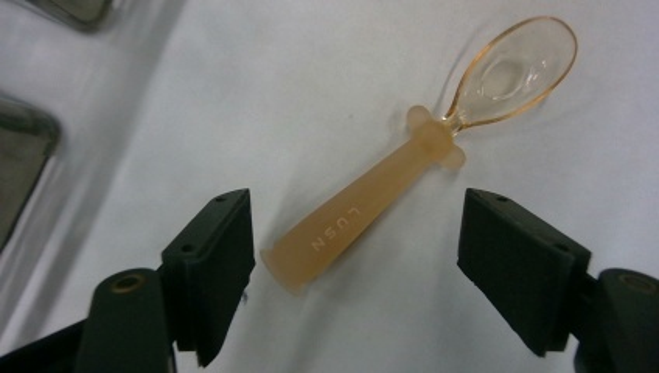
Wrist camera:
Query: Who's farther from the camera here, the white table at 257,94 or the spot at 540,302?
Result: The white table at 257,94, by depth.
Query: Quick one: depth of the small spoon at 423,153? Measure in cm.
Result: Approximately 13 cm.
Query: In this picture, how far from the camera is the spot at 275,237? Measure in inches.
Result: It's about 5 in away.
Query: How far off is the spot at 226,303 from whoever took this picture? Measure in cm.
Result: About 8 cm from the camera.
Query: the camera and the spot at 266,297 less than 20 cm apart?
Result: yes
